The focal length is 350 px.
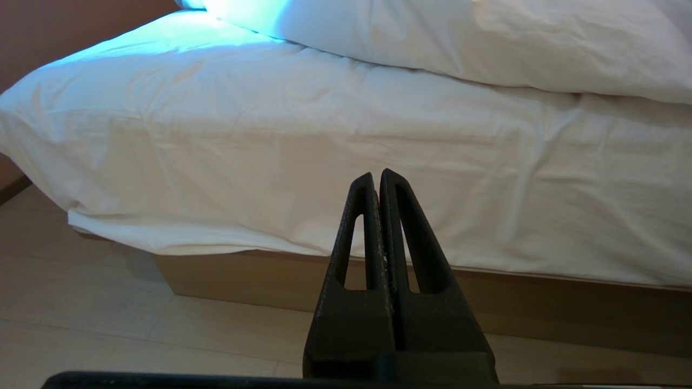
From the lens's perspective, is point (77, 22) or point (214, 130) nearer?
point (214, 130)

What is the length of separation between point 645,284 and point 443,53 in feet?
1.462

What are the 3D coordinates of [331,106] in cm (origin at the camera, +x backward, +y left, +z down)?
(-49.0, 1.8, -12.9)

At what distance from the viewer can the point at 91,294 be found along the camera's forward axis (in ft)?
3.328

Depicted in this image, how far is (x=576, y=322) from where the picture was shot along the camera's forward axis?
71.2 centimetres

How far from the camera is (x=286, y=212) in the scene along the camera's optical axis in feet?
1.856

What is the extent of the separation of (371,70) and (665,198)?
0.420 metres

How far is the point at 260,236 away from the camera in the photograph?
0.604 metres

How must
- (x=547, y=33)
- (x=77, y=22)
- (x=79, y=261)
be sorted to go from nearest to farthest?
(x=547, y=33)
(x=79, y=261)
(x=77, y=22)

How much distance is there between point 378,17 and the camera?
49.6cm

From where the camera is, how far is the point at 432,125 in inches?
18.05

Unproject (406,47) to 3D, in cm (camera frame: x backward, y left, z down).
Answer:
(-48.1, -8.5, -20.8)

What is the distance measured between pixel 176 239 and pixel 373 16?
0.500 metres

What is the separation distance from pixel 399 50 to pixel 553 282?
1.524 ft

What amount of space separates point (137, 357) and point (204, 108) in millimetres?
706

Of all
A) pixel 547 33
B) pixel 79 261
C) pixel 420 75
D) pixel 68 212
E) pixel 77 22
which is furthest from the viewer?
pixel 77 22

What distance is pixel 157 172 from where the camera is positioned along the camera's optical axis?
584 mm

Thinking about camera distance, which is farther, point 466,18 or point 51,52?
point 51,52

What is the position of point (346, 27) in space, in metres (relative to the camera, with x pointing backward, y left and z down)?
(-0.544, -0.003, -0.266)

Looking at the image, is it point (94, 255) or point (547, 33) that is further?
point (94, 255)

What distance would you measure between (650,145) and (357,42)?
0.405m

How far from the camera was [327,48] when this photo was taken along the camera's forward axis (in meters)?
0.606

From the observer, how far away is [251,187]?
0.554 m
